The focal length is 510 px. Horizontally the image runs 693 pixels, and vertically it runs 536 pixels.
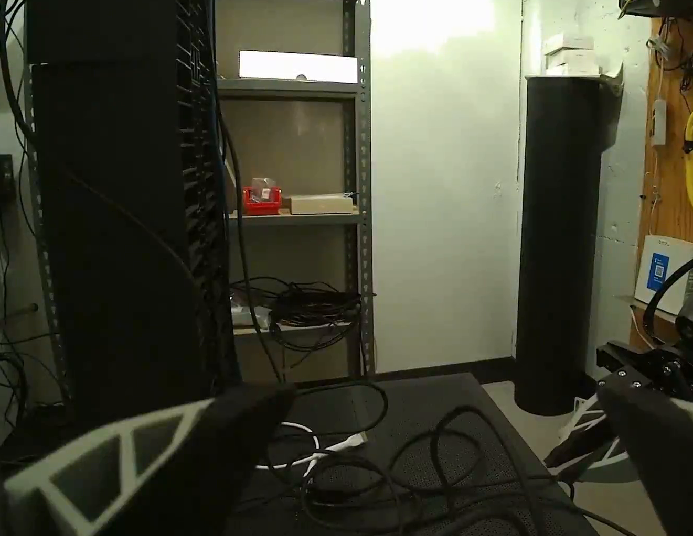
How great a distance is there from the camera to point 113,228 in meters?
0.53

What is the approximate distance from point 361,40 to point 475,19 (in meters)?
0.57

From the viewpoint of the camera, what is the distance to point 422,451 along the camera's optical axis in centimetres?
52.8

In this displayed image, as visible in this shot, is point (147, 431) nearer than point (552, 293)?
Yes

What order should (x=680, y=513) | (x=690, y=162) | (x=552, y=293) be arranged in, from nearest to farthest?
(x=680, y=513)
(x=690, y=162)
(x=552, y=293)

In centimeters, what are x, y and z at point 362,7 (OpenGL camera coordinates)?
(3.0, 75.7, -144.4)

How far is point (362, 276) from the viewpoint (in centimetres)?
164.6

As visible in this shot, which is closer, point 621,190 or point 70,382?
point 70,382

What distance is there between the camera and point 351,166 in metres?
1.81

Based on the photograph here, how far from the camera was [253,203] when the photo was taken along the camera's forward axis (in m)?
1.54

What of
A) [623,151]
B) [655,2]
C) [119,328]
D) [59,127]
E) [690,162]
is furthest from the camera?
[623,151]

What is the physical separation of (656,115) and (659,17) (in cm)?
29.3

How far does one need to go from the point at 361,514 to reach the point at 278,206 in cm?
117.5

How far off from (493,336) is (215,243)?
1.54 metres

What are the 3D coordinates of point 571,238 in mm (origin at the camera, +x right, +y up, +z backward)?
(782, 103, -1700)

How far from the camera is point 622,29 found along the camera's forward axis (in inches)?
60.03

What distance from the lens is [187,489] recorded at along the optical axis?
0.08m

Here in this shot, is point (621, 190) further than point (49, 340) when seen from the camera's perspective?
No

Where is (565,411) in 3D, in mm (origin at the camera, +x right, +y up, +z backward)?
(818, -557, -1832)

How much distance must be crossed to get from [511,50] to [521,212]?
632 millimetres

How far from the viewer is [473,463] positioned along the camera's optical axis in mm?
498

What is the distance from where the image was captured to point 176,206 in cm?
53.3

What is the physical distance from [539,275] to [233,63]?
4.189 ft
